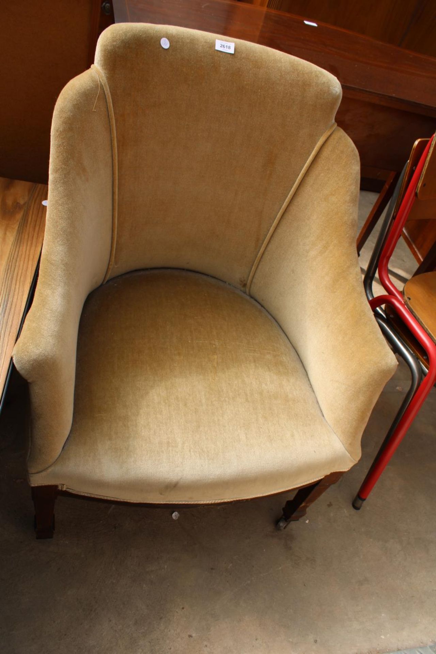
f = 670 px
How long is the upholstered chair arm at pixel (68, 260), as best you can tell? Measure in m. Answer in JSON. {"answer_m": 0.636}
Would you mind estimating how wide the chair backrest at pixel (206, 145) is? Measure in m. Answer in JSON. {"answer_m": 0.424}
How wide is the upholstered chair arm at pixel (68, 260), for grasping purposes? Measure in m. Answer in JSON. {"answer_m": 0.099}
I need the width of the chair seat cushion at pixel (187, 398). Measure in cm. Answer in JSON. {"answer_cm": 50.3}
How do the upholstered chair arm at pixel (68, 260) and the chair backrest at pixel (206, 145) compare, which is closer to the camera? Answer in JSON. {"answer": "upholstered chair arm"}
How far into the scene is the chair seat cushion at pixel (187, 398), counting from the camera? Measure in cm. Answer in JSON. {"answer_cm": 114.9}
